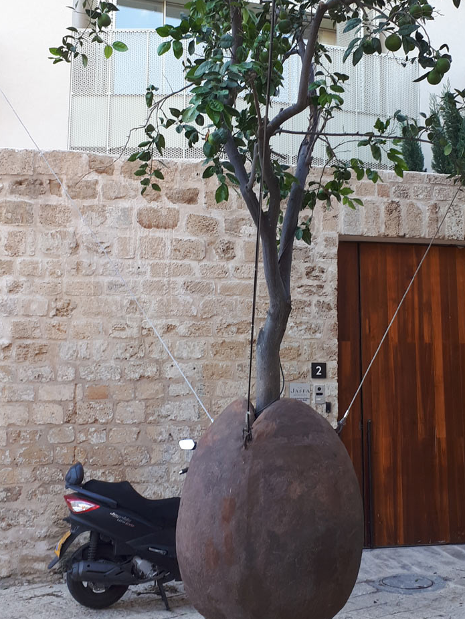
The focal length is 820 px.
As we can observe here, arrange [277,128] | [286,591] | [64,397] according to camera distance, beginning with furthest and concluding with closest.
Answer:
[64,397], [277,128], [286,591]

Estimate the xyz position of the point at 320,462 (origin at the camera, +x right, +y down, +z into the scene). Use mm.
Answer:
(310, 533, 2894)

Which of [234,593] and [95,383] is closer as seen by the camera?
[234,593]

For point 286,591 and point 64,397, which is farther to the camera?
point 64,397

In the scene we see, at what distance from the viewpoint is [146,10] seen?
12173 mm

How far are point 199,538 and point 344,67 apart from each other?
27.8ft

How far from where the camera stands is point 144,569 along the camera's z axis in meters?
5.16

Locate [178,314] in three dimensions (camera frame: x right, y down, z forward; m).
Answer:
(-0.40, 0.03, 6.09)

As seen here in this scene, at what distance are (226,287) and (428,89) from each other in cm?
713

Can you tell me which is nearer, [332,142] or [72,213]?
[72,213]

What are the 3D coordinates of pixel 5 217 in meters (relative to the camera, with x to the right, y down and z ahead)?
(-1.63, -0.67, 5.95)

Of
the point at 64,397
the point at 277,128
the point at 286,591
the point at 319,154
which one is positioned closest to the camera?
the point at 286,591

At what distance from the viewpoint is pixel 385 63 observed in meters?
10.8

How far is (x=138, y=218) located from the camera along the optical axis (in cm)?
611

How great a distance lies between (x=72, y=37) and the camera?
3.70 meters

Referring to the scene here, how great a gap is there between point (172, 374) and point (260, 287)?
92cm

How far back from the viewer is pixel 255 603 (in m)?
2.78

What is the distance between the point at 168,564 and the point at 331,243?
104 inches

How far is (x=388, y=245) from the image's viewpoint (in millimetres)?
6715

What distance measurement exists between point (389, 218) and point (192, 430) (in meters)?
2.27

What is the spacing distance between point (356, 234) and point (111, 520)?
9.35 ft

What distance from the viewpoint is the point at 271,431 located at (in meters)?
2.92

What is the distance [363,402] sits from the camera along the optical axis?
6588 millimetres
